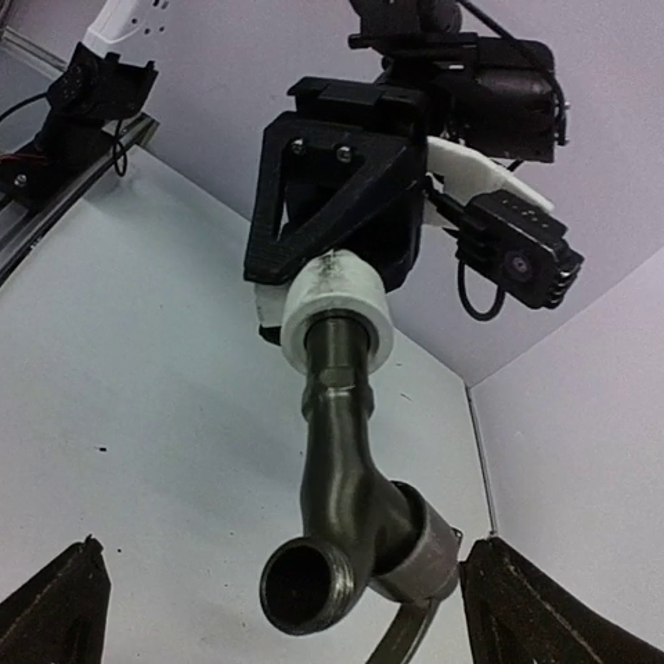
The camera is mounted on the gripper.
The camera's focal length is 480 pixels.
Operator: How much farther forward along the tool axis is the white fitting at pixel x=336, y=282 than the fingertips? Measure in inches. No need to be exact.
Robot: Around 3 inches to go.
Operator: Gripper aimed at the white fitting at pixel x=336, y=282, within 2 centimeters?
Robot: No
